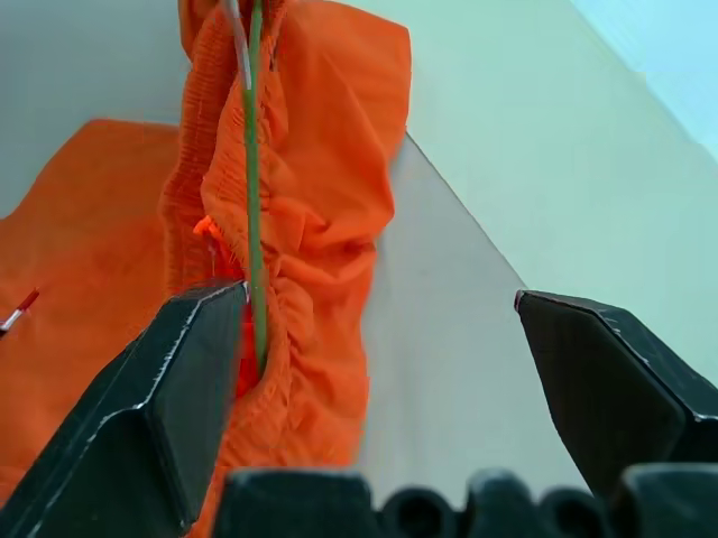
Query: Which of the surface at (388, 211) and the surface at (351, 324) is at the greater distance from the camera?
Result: the surface at (388, 211)
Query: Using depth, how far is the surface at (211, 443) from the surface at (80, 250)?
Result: 8.3 in
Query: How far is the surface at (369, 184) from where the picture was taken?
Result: 10.5 in
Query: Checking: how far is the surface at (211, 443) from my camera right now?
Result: 2.9 in
